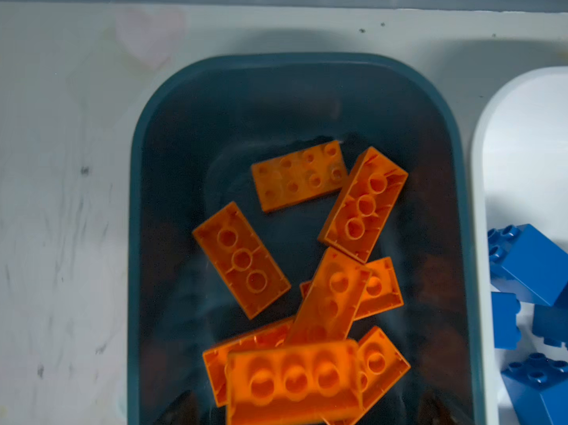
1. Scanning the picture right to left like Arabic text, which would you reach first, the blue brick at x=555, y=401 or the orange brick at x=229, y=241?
the blue brick
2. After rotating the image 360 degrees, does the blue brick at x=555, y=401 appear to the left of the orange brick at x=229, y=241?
no
